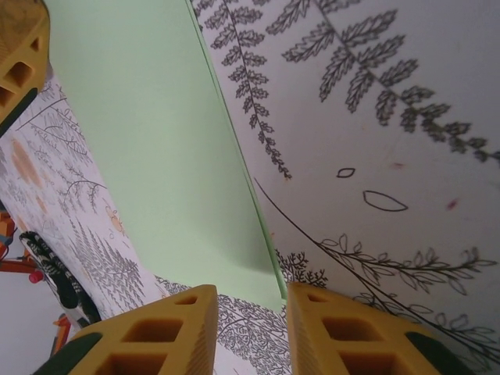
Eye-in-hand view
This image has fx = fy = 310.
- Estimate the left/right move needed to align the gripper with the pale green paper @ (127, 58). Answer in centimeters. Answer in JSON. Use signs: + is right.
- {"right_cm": -4}
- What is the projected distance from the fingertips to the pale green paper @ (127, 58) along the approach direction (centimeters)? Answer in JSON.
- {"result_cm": 4}
